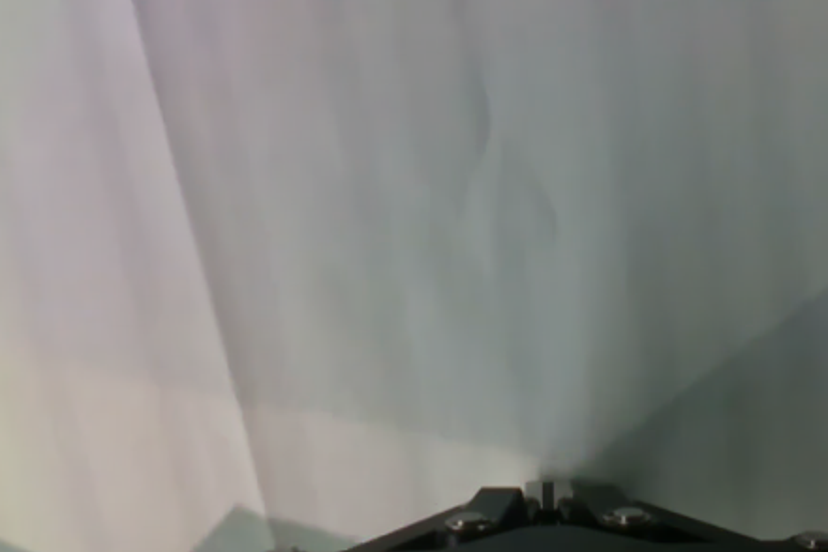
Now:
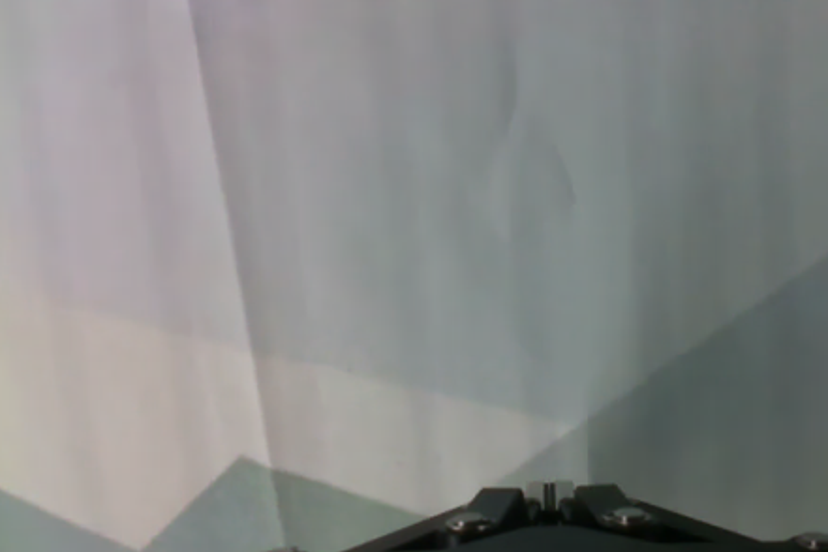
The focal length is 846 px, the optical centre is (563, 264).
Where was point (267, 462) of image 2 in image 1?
[263, 511]
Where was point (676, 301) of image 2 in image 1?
[675, 333]
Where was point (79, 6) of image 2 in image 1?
[35, 53]
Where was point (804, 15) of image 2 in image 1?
[800, 15]
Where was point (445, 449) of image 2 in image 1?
[441, 494]
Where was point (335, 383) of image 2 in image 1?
[323, 430]
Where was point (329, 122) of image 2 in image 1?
[296, 160]
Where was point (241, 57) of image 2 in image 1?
[201, 96]
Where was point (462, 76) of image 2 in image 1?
[431, 103]
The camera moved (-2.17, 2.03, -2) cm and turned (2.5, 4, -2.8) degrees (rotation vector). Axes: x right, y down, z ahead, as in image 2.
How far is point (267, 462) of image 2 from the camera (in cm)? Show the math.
In image 1: (263, 511)
Lens distortion: small
Corrected for the turn = (263, 511) rotated by (-2.5, -4, 2.8) degrees = (177, 542)
Disparity in x = 177 − 267 = -90 px
Pixels from centre = 177 − 563 = -386 px
Depth = (focal length × move right − pixels from centre × move ahead) ÷ disparity = (846 × (-2.17) − (-386) × (-2)) ÷ (-90) = (-1835.82 − 772) ÷ (-90) = -2607.82 ÷ (-90) = 29.0 cm
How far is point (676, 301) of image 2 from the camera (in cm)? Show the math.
In image 1: (675, 333)
Lens distortion: small
Corrected for the turn = (675, 333) rotated by (-2.5, -4, 2.8) degrees = (611, 374)
Disparity in y = 374 − 301 = 73 px
Pixels from centre = 374 − 264 = 110 px
Depth = (focal length × move down − pixels from centre × move ahead) ÷ disparity = (846 × 2.03 − 110 × (-2)) ÷ 73 = (1717.38 − (-220)) ÷ 73 = 1937.38 ÷ 73 = 26.5 cm
